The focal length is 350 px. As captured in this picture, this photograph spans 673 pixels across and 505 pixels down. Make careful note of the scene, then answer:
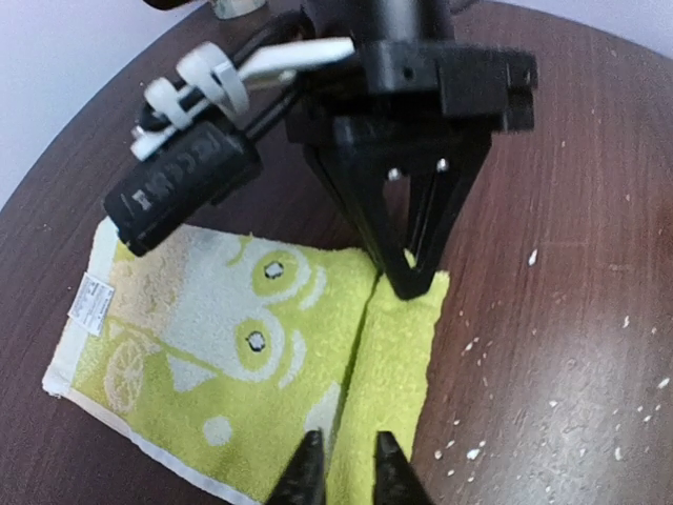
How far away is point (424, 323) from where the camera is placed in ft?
0.499

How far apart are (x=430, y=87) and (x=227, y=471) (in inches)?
6.56

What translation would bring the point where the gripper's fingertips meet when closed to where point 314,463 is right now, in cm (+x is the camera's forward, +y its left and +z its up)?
(-2.0, 0.8, 0.6)

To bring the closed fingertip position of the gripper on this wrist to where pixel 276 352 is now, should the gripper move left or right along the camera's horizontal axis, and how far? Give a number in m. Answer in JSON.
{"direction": "left", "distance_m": 0.032}

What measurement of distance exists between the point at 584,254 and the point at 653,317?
0.056 metres

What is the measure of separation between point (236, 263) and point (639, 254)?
23.3cm

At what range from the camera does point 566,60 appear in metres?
0.256

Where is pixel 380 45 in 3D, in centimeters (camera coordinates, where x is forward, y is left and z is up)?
(7.4, -0.8, 5.2)

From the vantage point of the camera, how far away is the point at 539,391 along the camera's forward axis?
0.459 feet

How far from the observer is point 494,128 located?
10.5 centimetres

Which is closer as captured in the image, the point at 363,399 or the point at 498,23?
the point at 363,399

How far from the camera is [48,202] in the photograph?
26.4cm

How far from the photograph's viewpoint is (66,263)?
22.0 centimetres

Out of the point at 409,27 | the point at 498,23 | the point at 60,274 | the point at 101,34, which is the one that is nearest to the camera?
the point at 409,27

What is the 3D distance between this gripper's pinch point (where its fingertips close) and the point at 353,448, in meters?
0.038

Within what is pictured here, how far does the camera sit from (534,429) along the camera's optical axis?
132 mm

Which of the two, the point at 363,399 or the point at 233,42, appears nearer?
the point at 363,399

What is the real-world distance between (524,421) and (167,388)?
0.172 meters

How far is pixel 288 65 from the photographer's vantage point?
8.8cm

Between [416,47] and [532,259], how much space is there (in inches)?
5.34

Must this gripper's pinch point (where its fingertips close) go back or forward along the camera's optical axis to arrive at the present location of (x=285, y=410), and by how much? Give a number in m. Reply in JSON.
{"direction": "forward", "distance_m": 0.049}

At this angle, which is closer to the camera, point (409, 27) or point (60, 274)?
point (409, 27)

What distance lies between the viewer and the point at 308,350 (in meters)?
0.151

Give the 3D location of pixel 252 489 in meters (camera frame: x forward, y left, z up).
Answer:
(0.129, 0.040, -0.099)

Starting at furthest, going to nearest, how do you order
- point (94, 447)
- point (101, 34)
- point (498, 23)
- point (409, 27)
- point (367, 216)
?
point (101, 34) → point (498, 23) → point (94, 447) → point (367, 216) → point (409, 27)

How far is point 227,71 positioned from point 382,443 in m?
0.105

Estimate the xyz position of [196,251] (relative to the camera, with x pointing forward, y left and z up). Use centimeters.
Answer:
(18.6, 8.4, 0.6)
